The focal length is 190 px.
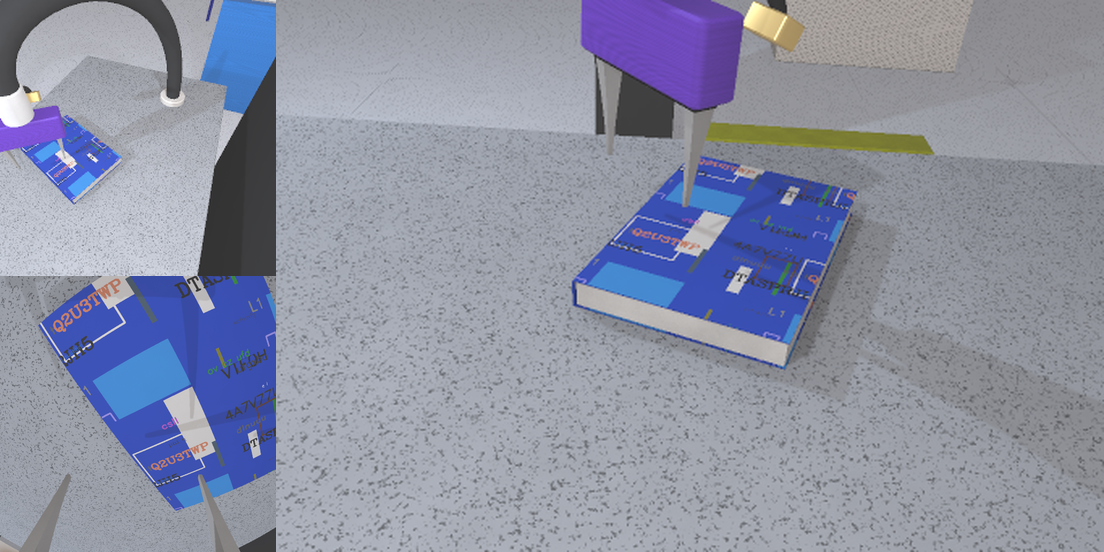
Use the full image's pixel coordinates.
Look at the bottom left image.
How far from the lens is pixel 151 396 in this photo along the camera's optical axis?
147mm

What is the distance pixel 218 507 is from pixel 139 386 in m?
0.234

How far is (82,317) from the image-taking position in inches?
4.77

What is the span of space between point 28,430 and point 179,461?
0.176 metres

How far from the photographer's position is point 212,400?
0.146 metres

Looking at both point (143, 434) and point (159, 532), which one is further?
point (159, 532)

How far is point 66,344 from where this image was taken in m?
0.131

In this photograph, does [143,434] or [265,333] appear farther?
[143,434]

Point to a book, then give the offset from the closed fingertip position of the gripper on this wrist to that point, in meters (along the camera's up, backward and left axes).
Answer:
[184, 376], offset (0.078, 0.004, -0.038)

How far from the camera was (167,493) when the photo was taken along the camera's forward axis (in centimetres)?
20.2

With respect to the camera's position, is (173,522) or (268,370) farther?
(173,522)

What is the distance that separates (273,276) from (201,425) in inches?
6.19

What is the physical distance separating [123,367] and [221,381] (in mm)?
76

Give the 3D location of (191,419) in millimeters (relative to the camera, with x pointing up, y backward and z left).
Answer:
(-5, -155, -44)

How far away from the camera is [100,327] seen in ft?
0.409

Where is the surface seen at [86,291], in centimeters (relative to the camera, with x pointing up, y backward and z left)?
(8.5, -11.2, 3.6)

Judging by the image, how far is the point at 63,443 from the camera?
207mm

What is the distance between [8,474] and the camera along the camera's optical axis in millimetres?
249
